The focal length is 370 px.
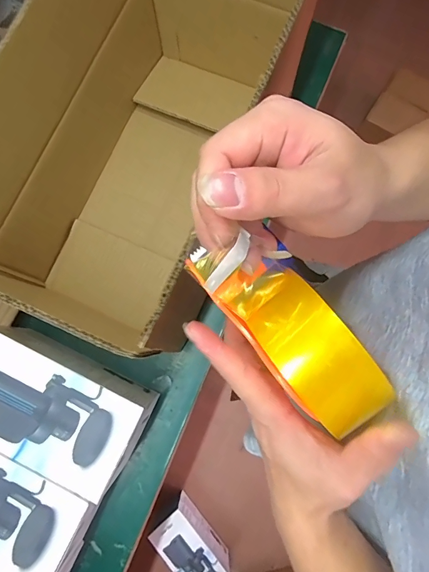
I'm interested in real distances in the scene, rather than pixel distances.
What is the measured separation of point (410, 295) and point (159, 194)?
450 millimetres

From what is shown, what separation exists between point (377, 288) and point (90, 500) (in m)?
0.379

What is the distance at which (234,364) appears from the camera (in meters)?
0.247

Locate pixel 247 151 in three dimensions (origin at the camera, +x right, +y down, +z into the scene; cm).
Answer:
(1.6, -6.6, 17.7)

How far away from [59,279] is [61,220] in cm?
9.5

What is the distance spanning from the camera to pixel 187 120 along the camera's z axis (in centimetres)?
62.1

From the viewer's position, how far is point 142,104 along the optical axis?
63.2cm

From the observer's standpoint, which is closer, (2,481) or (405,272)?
(405,272)

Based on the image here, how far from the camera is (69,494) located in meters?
0.425

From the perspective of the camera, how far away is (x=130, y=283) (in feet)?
1.968

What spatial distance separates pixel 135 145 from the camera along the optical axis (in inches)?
25.24

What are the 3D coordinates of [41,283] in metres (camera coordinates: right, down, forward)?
(-0.275, -0.007, 0.592)

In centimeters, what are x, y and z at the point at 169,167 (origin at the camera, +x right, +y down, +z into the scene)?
(-7.5, -20.2, 61.9)

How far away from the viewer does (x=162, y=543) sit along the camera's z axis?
1099mm

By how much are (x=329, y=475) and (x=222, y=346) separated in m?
0.101

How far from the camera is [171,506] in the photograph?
1262 millimetres

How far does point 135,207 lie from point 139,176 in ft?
0.186

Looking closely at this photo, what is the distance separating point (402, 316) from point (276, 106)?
18.0 cm

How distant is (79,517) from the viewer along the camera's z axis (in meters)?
0.420
